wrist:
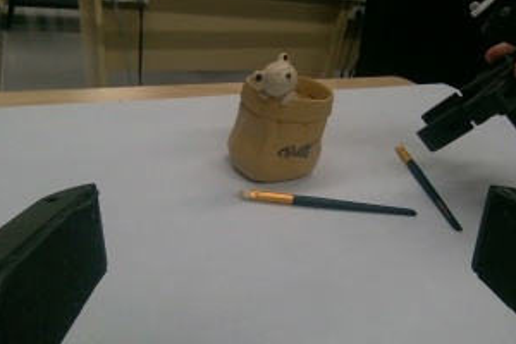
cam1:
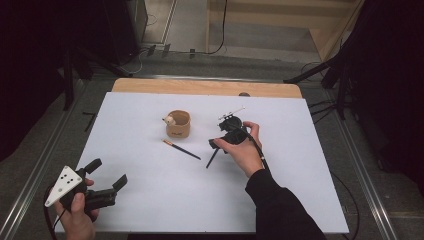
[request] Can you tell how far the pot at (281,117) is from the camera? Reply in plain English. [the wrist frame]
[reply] I'd say 0.294 metres.
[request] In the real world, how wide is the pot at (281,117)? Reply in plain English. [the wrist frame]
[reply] Close to 0.075 metres.
